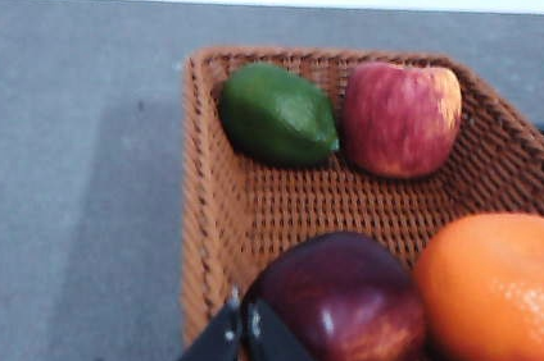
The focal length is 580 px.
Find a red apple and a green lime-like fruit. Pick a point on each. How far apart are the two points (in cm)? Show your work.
Red apple: at (403, 109), depth: about 33.2 cm
Green lime-like fruit: at (277, 115), depth: about 34.8 cm
Gap across the image: about 7.1 cm
Depth gap = 34.8 - 33.2 = 1.6 cm
Distance = sqrt(gap across the image^2 + depth gap^2) = sqrt(7.1^2 + 1.6^2) = 7.3 cm
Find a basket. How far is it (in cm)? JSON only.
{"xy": [249, 209], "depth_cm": 33.5}
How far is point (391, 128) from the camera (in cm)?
33.6
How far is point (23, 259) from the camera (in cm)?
30.7
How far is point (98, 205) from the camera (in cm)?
35.0
